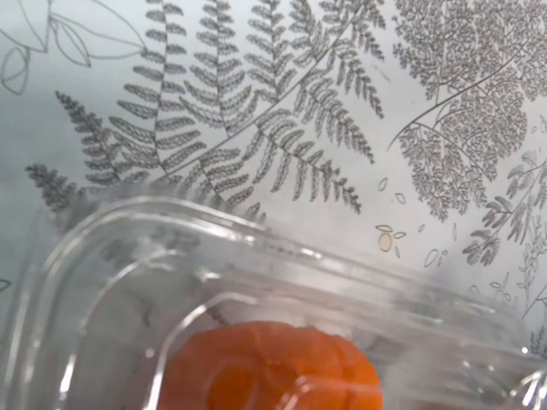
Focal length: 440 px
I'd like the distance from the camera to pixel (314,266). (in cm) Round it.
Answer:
About 16 cm
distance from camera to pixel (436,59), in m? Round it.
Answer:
About 0.21 m
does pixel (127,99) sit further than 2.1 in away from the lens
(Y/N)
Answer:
Y
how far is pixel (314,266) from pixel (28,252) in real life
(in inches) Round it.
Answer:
About 4 in
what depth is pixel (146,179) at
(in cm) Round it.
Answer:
About 12 cm
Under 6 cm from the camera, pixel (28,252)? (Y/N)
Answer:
N
